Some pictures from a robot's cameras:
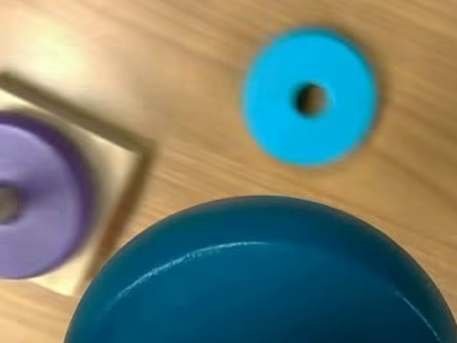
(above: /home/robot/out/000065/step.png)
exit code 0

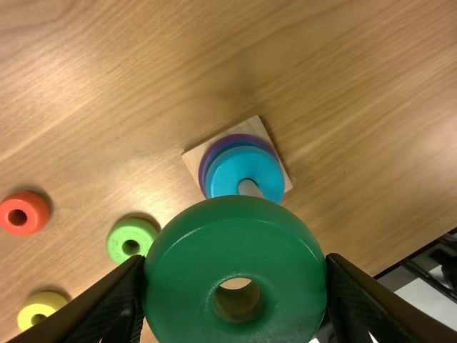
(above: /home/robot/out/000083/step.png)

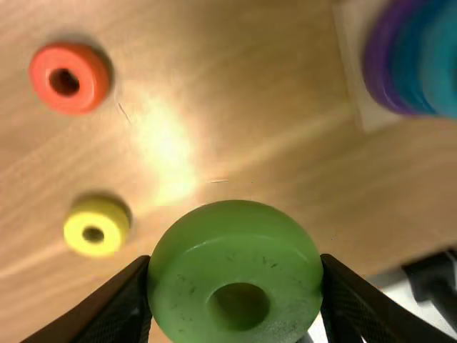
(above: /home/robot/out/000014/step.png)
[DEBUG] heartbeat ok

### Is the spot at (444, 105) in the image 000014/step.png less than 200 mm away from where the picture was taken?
Yes.

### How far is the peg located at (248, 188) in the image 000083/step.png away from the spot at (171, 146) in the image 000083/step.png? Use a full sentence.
The vector from the peg located at (248, 188) in the image 000083/step.png to the spot at (171, 146) in the image 000083/step.png has a length of 116 mm.

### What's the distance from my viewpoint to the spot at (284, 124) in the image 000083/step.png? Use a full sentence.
Seen from the camera, the spot at (284, 124) in the image 000083/step.png lies at a depth of 291 mm.

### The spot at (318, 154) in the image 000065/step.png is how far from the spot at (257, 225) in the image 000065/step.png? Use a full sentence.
The spot at (257, 225) in the image 000065/step.png and the spot at (318, 154) in the image 000065/step.png are 167 mm apart.

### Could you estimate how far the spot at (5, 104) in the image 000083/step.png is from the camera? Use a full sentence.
Looking through the camera, the spot at (5, 104) in the image 000083/step.png is about 260 mm away.

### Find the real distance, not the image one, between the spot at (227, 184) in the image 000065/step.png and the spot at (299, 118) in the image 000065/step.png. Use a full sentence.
The straight-line distance between the spot at (227, 184) in the image 000065/step.png and the spot at (299, 118) in the image 000065/step.png is 53 mm.

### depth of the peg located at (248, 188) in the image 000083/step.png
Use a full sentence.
The distance between the lens and the peg located at (248, 188) in the image 000083/step.png is 204 mm.

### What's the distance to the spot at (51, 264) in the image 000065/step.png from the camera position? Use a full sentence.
From where the picture was taken, the spot at (51, 264) in the image 000065/step.png is about 235 mm away.

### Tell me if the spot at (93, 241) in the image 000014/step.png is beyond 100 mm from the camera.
Yes.

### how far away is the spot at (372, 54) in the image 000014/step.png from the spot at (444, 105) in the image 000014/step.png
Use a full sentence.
From the spot at (444, 105) in the image 000014/step.png to the spot at (372, 54) in the image 000014/step.png it is 49 mm.

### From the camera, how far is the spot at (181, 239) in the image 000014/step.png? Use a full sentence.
The spot at (181, 239) in the image 000014/step.png lies at roughly 79 mm from the camera.

